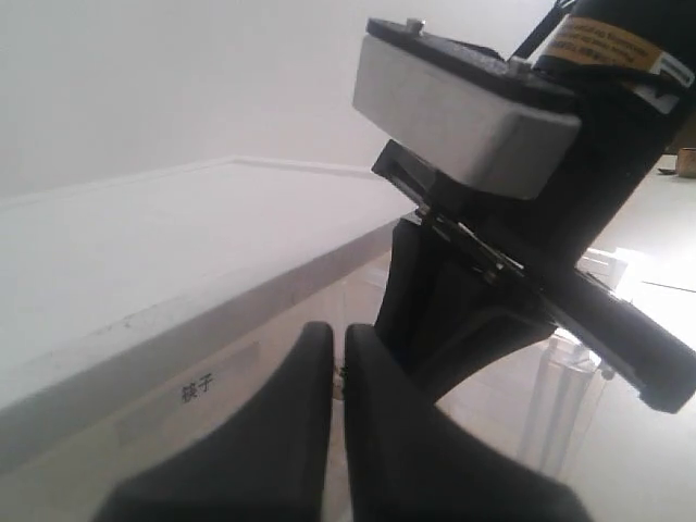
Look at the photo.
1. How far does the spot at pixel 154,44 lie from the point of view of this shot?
About 56.3 cm from the camera.
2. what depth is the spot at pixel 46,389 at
Roughly 12.8 cm.
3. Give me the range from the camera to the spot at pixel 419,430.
Estimated at 7.2 cm.
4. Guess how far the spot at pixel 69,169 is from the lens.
Approximately 51.8 cm.
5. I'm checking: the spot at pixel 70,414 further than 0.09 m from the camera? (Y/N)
Y
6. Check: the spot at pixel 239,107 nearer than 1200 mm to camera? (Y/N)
Y
